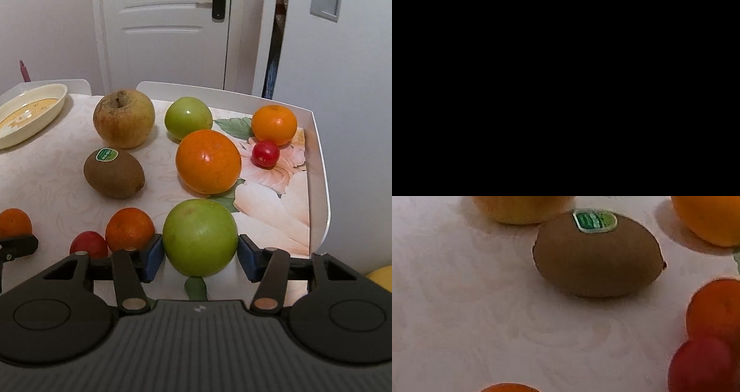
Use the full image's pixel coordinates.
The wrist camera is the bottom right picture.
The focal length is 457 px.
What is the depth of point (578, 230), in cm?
20.8
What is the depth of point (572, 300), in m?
0.23
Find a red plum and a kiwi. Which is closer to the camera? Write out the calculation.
Red plum: at (705, 374), depth ≈ 16.2 cm
Kiwi: at (598, 254), depth ≈ 20.5 cm
Comparison: 16.2 < 20.5
Closer: red plum
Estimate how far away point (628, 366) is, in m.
0.20
